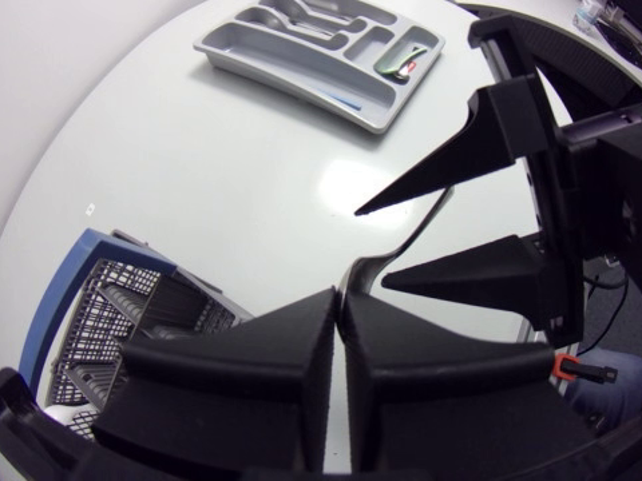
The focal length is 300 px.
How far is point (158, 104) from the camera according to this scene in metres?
0.43

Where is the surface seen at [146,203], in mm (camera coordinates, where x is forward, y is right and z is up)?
(370, -243, 47)

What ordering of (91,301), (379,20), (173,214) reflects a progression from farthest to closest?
(379,20) > (173,214) > (91,301)

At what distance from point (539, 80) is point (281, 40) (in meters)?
0.44

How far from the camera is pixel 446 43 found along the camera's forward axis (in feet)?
1.53

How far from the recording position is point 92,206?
37.2 cm

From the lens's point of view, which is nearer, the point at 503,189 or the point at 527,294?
the point at 527,294

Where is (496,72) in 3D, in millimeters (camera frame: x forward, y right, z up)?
(96, 73, 69)

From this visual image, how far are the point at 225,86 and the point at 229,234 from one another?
0.857 feet

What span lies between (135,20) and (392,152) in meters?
0.68

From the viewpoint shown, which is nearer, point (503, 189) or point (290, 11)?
point (503, 189)

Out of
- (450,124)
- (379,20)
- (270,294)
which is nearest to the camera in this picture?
(270,294)

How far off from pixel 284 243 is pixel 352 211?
89mm

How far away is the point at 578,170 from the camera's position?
0.259 feet

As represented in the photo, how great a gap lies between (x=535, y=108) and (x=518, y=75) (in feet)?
0.07

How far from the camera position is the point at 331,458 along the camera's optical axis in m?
0.27

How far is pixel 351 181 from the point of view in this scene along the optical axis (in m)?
0.37

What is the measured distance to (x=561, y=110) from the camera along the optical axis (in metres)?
0.42

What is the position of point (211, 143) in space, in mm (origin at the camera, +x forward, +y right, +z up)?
(396, -157, 135)

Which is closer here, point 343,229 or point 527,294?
point 527,294

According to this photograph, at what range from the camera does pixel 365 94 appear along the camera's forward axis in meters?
0.41

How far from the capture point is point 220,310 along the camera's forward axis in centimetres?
31.9

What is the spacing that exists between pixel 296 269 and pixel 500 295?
9.78 inches
